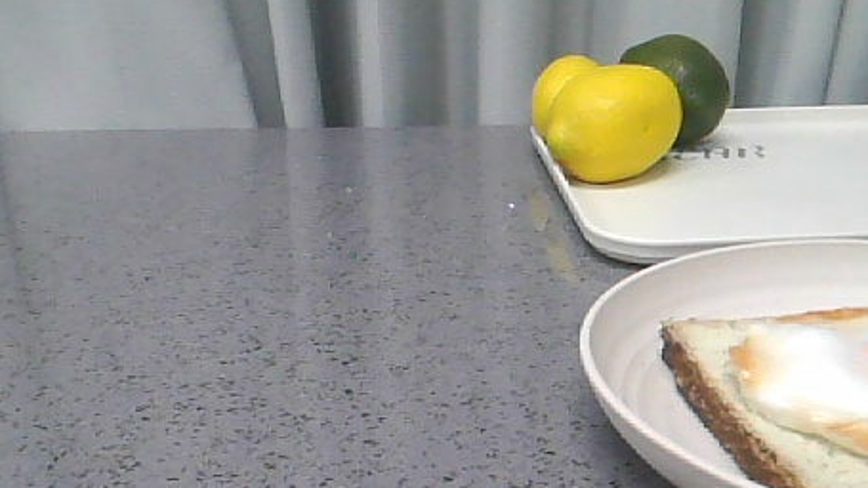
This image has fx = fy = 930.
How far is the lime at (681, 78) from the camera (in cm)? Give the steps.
Actual size ≈ 6.6 cm
Endpoints: (655, 39), (714, 128)
Apparent size = √((714 − 655)² + (128 − 39)²) = 107 px
Distance from the camera = focal length × actual size ÷ apparent size = 930 × 6.6 ÷ 107 = 57.4 cm
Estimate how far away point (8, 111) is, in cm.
67.0
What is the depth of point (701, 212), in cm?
48.1
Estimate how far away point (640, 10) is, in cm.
67.3
